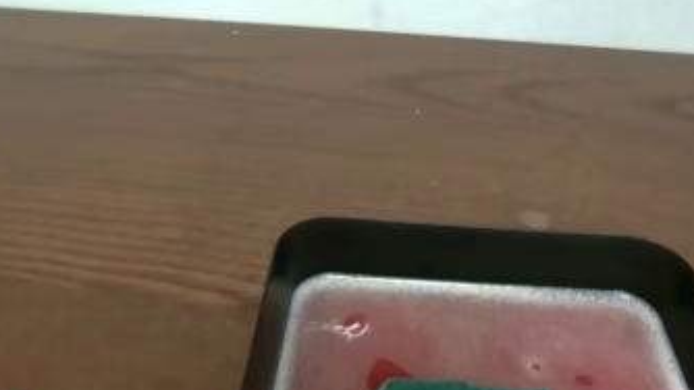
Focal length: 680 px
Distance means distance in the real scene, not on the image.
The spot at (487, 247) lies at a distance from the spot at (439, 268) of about 1.0 inches.
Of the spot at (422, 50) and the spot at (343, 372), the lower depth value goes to the spot at (343, 372).
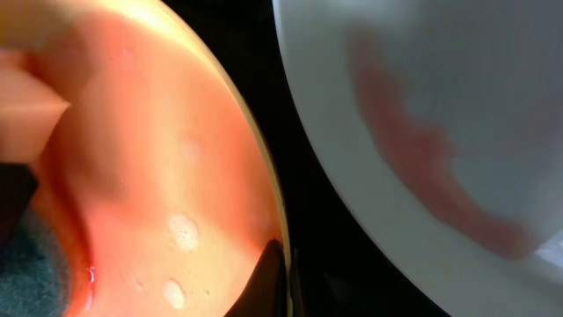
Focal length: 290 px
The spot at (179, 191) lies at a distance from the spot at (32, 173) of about 2.5 inches.
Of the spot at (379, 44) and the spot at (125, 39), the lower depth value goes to the spot at (379, 44).
